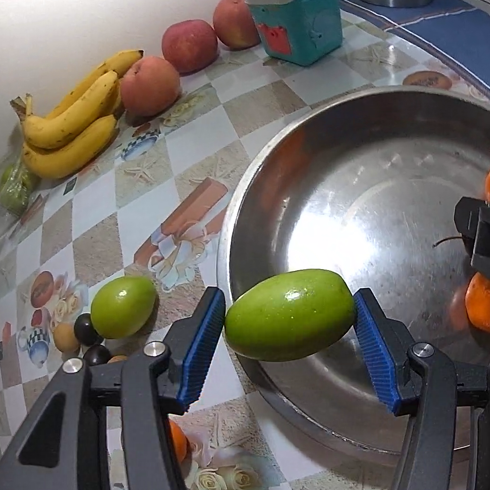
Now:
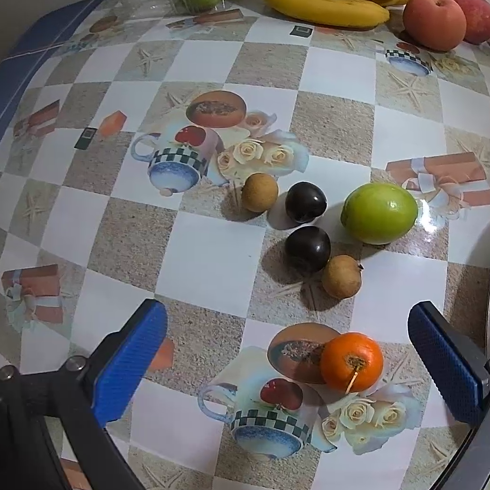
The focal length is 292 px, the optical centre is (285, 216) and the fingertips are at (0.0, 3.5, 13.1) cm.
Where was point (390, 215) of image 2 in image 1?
[121, 303]
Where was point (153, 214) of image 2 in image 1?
[40, 383]
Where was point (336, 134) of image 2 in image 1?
[99, 258]
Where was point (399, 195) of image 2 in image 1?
[127, 282]
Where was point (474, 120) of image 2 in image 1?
[205, 144]
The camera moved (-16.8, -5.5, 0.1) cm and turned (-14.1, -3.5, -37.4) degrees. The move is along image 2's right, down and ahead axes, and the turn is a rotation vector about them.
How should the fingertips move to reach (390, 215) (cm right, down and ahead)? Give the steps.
Same point in image 1: (121, 303)
Lens distortion: too large to triangulate
Depth ~ 16.5 cm
Right of the camera ~ 6.3 cm
Down from the camera ~ -0.1 cm
From the fingertips = (right, down, depth) - fingertips = (6.3, -0.1, 16.5) - (0.0, 3.5, 13.1) = (6.3, -3.6, 3.4) cm
Would closing now pinch that exact spot? no
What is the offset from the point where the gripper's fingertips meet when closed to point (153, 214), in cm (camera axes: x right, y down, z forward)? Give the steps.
Same point in image 1: (40, 383)
Lens distortion: too large to triangulate
Depth ~ 20.2 cm
Right of the camera ~ -9.8 cm
Down from the camera ~ -0.2 cm
From the fingertips = (right, down, depth) - fingertips = (-9.8, -0.2, 20.2) - (0.0, 3.5, 13.1) = (-9.8, -3.7, 7.1) cm
Would closing now pinch that exact spot? no
